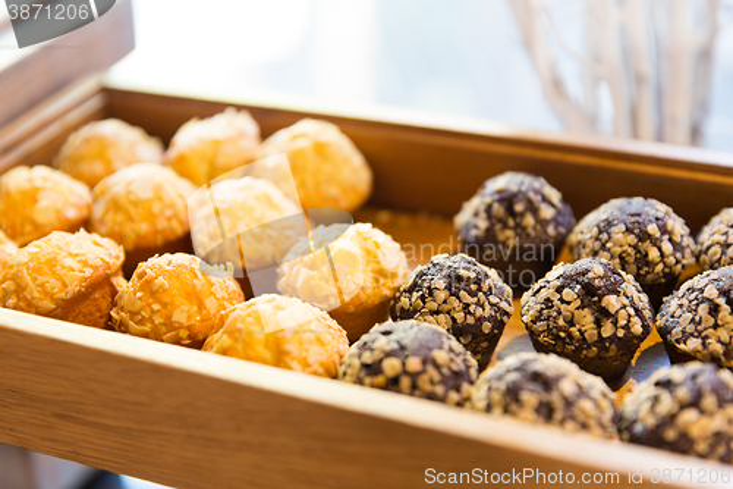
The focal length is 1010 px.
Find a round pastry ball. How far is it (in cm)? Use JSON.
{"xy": [547, 394], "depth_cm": 44.0}
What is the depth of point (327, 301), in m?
0.57
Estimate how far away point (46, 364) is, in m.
0.48
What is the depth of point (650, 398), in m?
0.45
